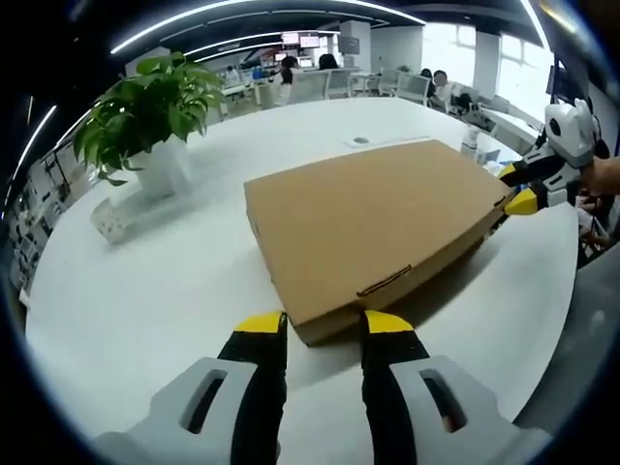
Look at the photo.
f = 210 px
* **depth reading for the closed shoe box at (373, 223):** 15 centimetres
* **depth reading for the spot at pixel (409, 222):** 15 centimetres
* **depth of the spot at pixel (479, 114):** 281 centimetres
